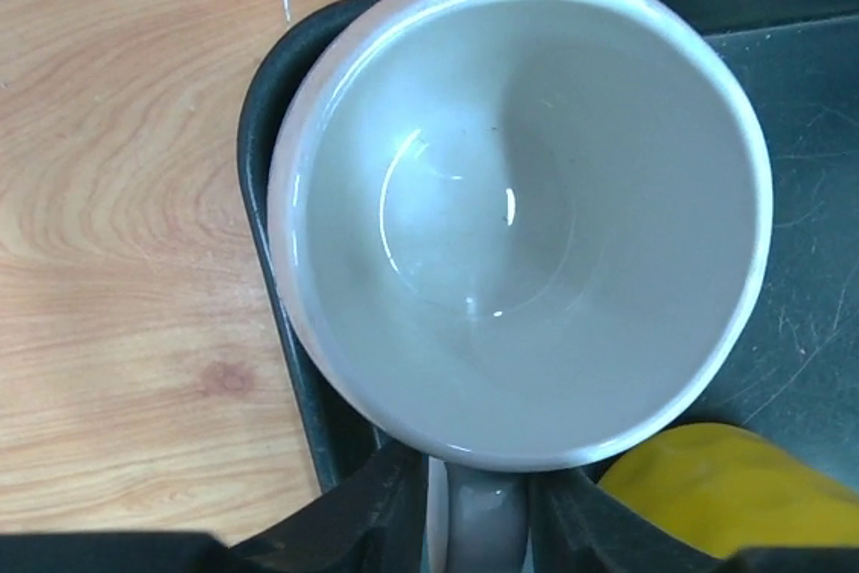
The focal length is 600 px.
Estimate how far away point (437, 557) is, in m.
0.127
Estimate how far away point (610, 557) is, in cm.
7.2
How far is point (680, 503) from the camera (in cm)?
16.4
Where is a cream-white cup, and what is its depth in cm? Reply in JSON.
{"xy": [517, 228], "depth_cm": 13.2}
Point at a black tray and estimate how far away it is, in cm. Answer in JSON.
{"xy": [836, 228], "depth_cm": 19.3}
